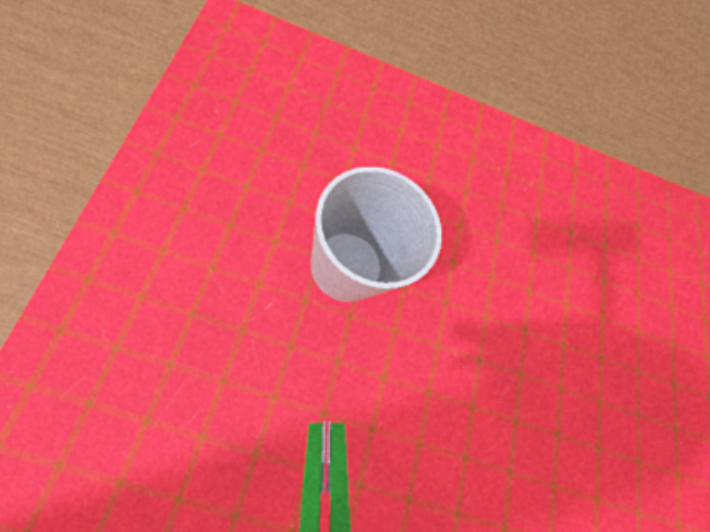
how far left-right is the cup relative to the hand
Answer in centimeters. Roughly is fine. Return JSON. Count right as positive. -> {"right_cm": 3}
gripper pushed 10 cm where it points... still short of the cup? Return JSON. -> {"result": true}
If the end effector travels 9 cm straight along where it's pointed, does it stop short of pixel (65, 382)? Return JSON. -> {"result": true}
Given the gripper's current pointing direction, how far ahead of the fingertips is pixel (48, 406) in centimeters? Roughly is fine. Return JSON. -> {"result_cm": 12}
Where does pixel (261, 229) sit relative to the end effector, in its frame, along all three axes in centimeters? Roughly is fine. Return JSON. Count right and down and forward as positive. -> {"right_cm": -5, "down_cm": -4, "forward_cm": 20}
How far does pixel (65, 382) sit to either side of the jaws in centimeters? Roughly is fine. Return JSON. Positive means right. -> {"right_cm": -16}
